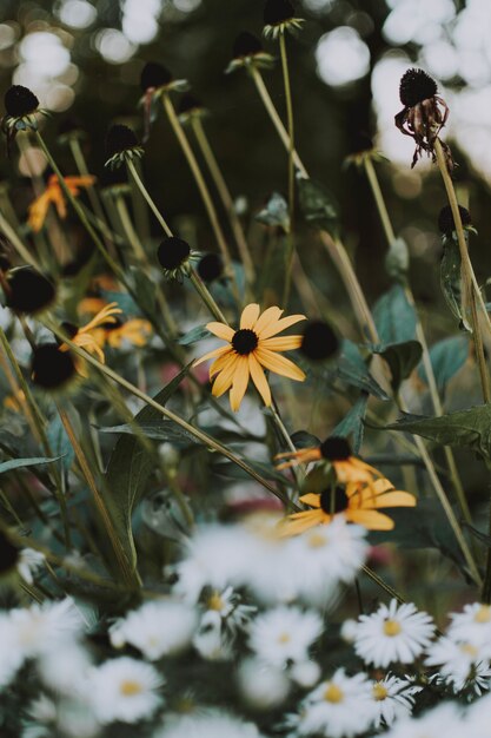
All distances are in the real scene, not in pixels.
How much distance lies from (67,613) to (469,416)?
0.26 meters

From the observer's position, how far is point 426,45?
5.66 ft

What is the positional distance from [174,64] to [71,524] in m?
2.34

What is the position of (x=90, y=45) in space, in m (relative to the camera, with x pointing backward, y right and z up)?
(-2.96, -0.57, 1.18)

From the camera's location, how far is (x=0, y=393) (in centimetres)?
83

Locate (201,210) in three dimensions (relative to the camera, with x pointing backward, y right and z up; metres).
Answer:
(-3.51, -0.19, 0.69)

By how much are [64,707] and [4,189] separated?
25.6 inches

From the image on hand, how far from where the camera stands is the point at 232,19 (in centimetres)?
268

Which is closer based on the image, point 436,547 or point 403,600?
point 403,600

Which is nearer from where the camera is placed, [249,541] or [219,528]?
[249,541]

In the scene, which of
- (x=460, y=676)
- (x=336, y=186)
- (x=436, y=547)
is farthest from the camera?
(x=336, y=186)

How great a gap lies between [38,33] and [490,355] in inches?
74.2

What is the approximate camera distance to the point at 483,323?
58 cm

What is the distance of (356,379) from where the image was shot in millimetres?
580

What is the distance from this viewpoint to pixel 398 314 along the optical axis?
693mm

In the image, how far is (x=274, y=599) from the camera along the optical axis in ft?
1.53

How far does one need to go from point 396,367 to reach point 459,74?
1.28 meters

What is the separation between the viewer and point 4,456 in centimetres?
66

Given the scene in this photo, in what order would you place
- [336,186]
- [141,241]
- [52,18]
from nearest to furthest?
[141,241], [52,18], [336,186]

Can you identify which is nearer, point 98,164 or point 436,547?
point 436,547

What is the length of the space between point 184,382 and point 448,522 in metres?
0.36

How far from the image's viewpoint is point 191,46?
2.74 meters

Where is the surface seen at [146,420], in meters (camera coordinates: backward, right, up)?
(-0.51, -0.06, -0.03)
